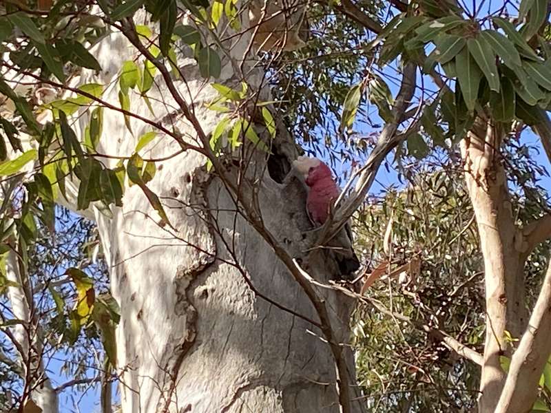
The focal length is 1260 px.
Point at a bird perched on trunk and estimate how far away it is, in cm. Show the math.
Location: (323, 206)
Opposite edges: (305, 156), (352, 272)
Apparent size = √((352 − 305)² + (272 − 156)²) = 125 px
Physical size ≈ 30.4 cm
Depth = focal length × physical size / apparent size = 1260 × 30.4 / 125 = 306.4 cm
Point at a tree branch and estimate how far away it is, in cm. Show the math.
Location: (375, 157)
Opposite edges: (322, 244), (416, 65)
Apparent size = √((416 − 322)² + (244 − 65)²) = 202 px
Physical size ≈ 47.9 cm
Depth = focal length × physical size / apparent size = 1260 × 47.9 / 202 = 298.8 cm
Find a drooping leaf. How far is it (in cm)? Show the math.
Location: (147, 191)
Opposite edges: (129, 159), (171, 226)
Apparent size = √((171 − 129)² + (226 − 159)²) = 79 px
Physical size ≈ 16.5 cm
Depth = focal length × physical size / apparent size = 1260 × 16.5 / 79 = 263.2 cm
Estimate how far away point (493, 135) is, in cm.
281.3
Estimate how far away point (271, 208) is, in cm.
295.0
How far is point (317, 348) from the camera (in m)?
2.735
